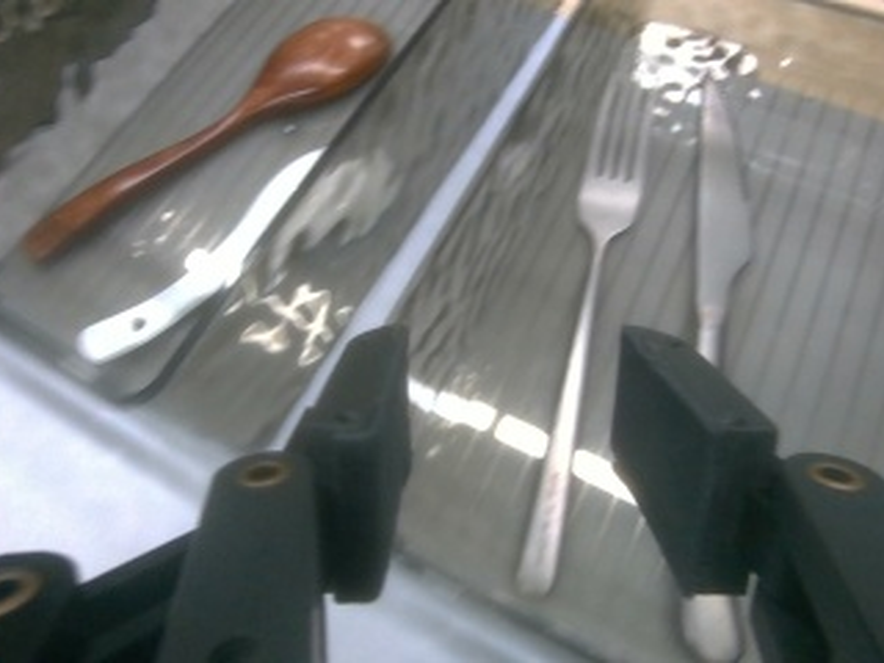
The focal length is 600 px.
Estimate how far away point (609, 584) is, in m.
0.19
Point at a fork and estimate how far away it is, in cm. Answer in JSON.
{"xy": [614, 169], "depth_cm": 24.8}
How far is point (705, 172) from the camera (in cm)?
24.0
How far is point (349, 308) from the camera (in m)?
0.23
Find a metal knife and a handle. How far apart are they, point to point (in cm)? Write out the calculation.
Metal knife: pixel (128, 330), depth ≈ 22.6 cm
Handle: pixel (73, 219), depth ≈ 24.3 cm
Difference across the image ≈ 5.5 cm
Depth difference = 24.3 - 22.6 = 1.7 cm
Distance = sqrt(difference across the image^2 + depth difference^2) = sqrt(5.5^2 + 1.7^2) = 5.8 cm
